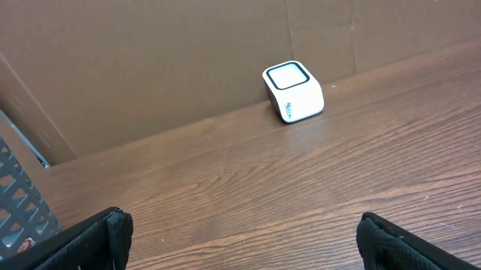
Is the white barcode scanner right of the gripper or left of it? right
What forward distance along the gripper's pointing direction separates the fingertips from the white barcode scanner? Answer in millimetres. 397
